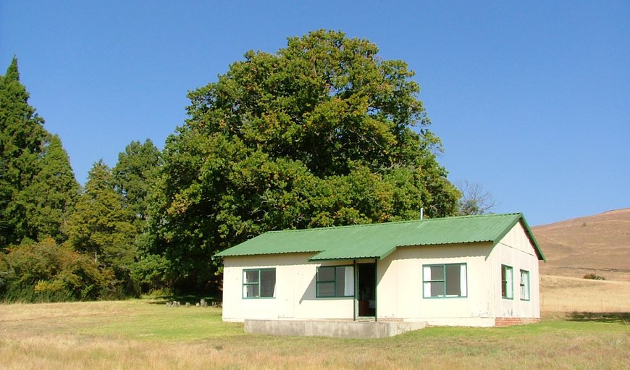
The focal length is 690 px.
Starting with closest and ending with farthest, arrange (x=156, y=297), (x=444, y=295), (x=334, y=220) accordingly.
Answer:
(x=444, y=295), (x=334, y=220), (x=156, y=297)

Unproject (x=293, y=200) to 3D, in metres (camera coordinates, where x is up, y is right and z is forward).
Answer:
(-0.82, -1.09, 35.44)

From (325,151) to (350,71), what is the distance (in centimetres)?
478

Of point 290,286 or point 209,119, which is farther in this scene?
point 209,119

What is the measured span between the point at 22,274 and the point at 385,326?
116 ft

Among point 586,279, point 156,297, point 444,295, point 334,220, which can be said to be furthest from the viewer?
point 586,279

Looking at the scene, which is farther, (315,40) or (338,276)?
(315,40)

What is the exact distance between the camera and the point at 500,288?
24.6 m

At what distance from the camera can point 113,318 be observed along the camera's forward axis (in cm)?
3183

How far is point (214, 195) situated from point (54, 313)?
33.5 ft

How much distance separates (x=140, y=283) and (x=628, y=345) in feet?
149

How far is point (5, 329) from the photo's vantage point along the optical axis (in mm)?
24656

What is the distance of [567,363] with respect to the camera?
565 inches

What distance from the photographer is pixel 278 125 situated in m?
37.2

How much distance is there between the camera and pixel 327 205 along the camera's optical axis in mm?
35000

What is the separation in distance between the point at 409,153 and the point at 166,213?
48.3 feet

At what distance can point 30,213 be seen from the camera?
55.4 meters

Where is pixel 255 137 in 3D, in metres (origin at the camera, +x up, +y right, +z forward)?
(2.55, -3.24, 37.53)

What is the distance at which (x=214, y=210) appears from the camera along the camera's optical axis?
133 feet

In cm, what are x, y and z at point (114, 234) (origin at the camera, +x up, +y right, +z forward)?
(-375, -1504, 5194)

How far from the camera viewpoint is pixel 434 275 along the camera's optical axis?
25.2 m

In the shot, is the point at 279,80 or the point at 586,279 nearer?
the point at 279,80

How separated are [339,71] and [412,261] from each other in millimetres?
17143
